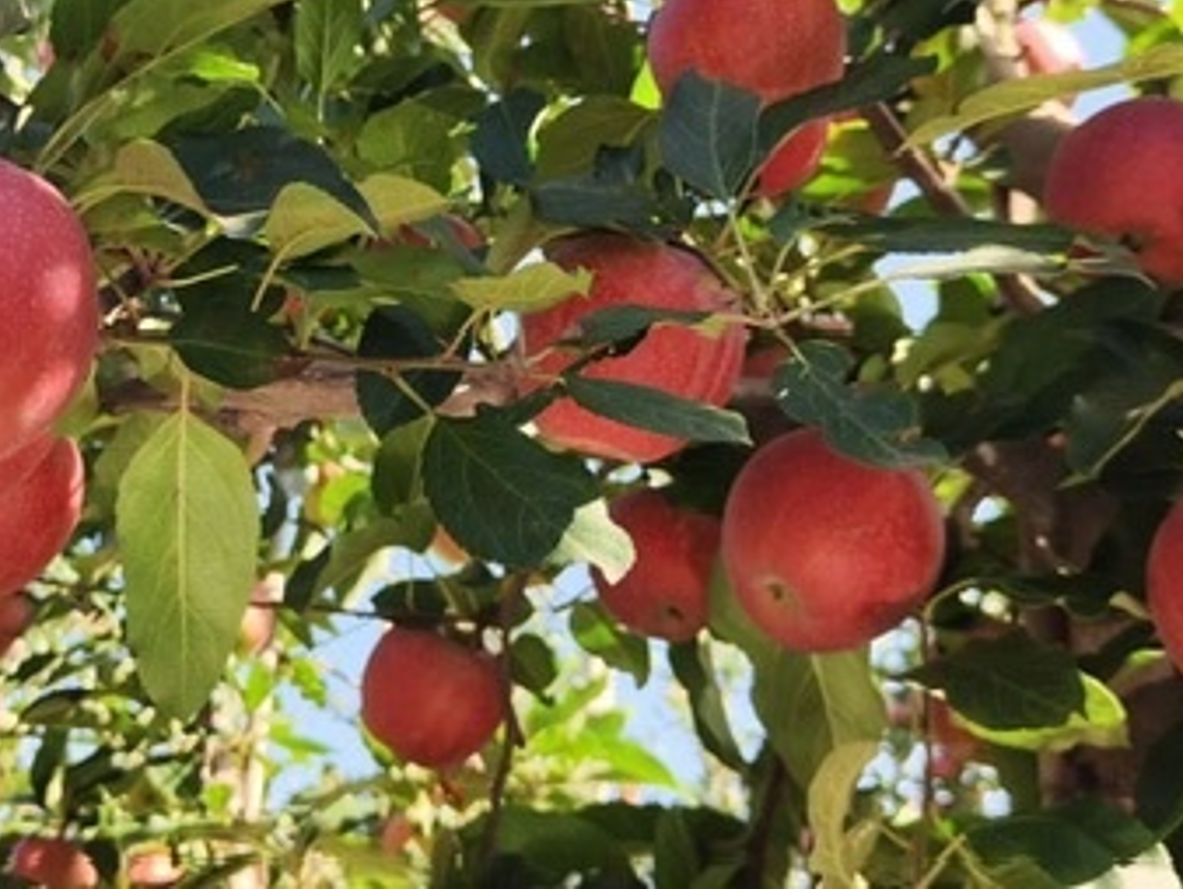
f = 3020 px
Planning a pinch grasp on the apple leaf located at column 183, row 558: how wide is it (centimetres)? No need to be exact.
3 cm
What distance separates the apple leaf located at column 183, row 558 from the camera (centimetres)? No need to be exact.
74 cm
